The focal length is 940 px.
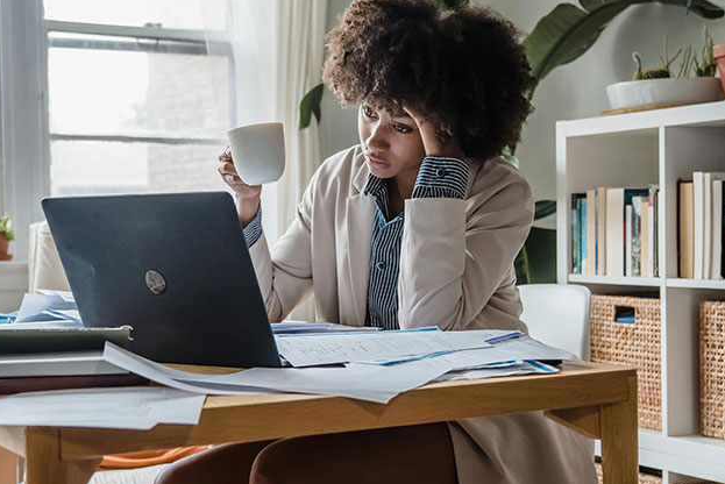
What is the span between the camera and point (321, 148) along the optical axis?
141 inches

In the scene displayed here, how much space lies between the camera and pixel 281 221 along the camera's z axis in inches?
135

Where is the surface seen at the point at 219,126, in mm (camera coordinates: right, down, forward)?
(-533, -431, 3495)

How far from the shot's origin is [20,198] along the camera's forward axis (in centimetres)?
319

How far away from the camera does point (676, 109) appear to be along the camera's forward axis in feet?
7.46

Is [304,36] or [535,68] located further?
[304,36]

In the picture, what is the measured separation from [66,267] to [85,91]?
237cm

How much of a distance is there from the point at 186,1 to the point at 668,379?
7.09 ft

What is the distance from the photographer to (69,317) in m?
1.25

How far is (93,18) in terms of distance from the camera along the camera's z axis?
332cm

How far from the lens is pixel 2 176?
3.18 meters

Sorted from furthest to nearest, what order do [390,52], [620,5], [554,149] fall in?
[554,149], [620,5], [390,52]

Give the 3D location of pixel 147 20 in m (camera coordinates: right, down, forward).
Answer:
(-0.78, -0.80, 3.40)

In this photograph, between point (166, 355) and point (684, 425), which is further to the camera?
point (684, 425)

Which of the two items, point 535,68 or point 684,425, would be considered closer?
point 684,425

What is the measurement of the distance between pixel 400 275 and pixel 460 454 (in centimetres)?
39

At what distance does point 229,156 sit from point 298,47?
196cm

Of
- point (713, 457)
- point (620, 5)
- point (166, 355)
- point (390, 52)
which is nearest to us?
point (166, 355)

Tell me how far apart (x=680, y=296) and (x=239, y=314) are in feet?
5.39

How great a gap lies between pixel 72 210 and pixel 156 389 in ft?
0.91

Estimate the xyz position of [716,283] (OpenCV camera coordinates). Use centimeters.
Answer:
(83, 10, 218)

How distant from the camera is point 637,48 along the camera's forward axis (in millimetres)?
2883

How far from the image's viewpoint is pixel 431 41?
1.72 m
